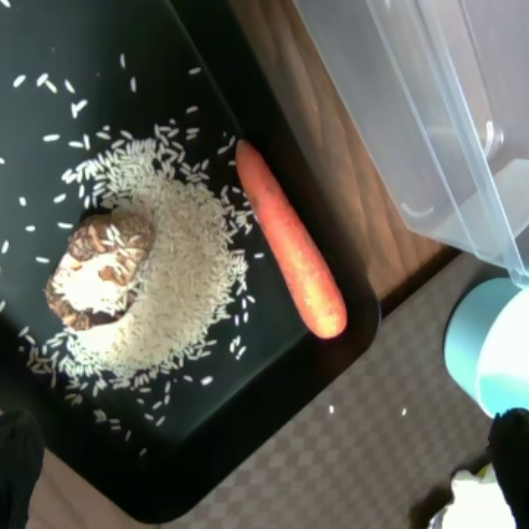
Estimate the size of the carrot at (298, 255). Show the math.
True span ≈ 13.0 cm
Edge pixels: (249, 144), (334, 336)
Span in the image = √((334 - 249)² + (336 - 144)²) = 210 px
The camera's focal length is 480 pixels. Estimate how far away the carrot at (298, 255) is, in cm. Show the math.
Distance from the camera = focal length · true span / span in the image = 480 · 13.0 / 210 = 29.7 cm
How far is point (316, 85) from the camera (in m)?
0.282
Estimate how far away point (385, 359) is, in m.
0.373
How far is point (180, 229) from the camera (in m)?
0.264
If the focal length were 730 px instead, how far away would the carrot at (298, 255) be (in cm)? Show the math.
Distance from the camera = focal length · true span / span in the image = 730 · 13.0 / 210 = 45.2 cm
